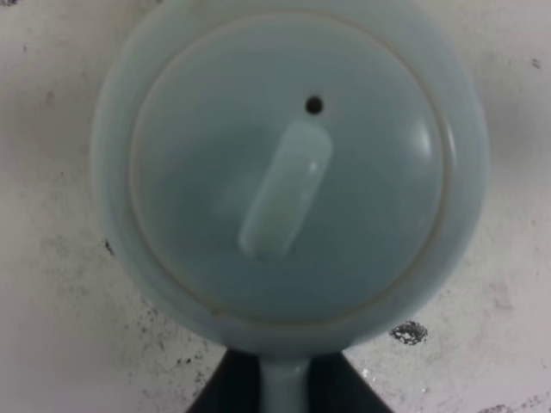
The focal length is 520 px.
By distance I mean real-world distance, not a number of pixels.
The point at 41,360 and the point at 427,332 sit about 121 mm from each other.
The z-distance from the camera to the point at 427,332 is 161 mm.
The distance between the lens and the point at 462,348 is 161 mm.
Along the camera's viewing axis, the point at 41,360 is 167 mm out.
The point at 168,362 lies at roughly 165 mm from the camera.
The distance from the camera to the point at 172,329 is 163 mm.
